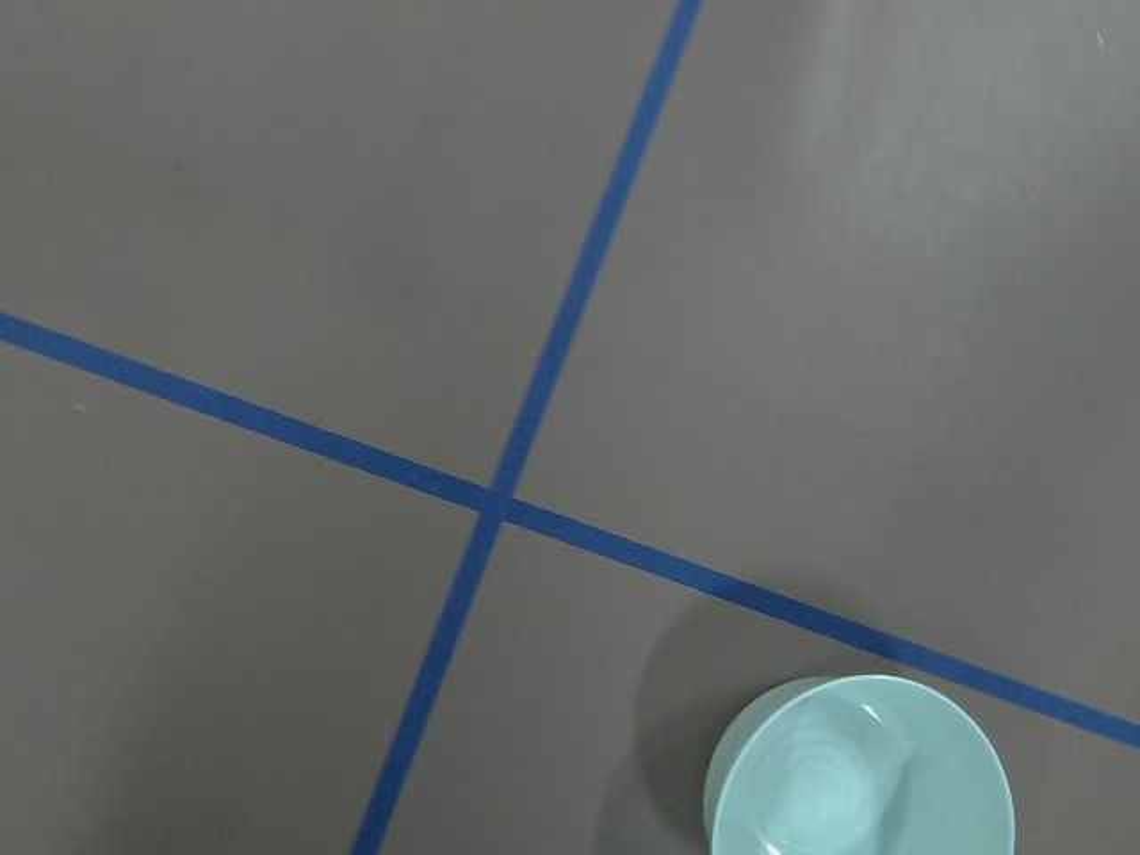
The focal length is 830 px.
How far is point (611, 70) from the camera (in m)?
0.321
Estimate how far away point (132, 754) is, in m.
0.281
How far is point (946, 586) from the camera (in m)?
0.331
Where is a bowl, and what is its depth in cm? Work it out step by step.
Pixel: (868, 765)
Edges: (711, 765), (1000, 765)
Span in the image = 1000 − 711 = 289 px
Physical span ≈ 10.5 cm
Depth = focal length × physical span / span in the image = 830 × 10.5 / 289 = 30.2 cm
